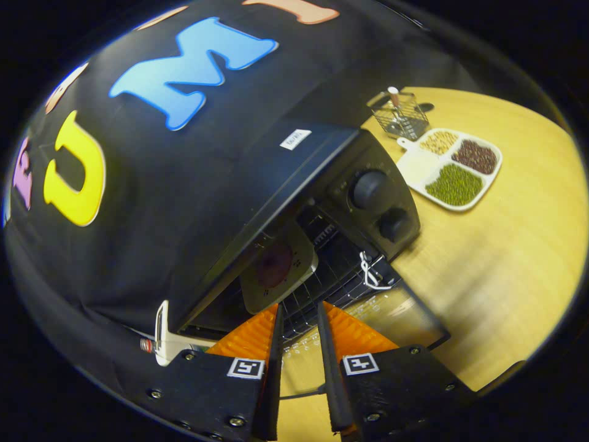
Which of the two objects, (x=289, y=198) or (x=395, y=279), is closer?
(x=289, y=198)

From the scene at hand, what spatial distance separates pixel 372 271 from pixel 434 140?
29.0 centimetres

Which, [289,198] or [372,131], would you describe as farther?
[372,131]

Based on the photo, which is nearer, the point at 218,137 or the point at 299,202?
the point at 299,202

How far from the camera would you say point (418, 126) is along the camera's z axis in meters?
0.27

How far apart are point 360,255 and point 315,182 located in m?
0.13

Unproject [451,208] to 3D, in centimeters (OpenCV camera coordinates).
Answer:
(21.0, -2.1, 20.0)

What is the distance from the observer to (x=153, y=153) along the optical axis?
12.61 inches

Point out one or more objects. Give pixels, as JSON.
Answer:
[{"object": "food", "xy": [277, 267]}]

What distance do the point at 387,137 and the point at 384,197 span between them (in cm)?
31.4

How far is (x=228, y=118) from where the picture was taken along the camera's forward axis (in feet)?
1.13

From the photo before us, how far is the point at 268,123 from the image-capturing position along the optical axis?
37.6 centimetres

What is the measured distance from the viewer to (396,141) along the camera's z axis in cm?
34.1

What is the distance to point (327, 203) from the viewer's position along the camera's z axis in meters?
0.15

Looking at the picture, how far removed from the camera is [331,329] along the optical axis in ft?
0.31

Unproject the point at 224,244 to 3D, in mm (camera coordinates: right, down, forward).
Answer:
(-68, 26, 181)

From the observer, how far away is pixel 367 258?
0.674 feet

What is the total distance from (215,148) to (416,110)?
0.42 metres
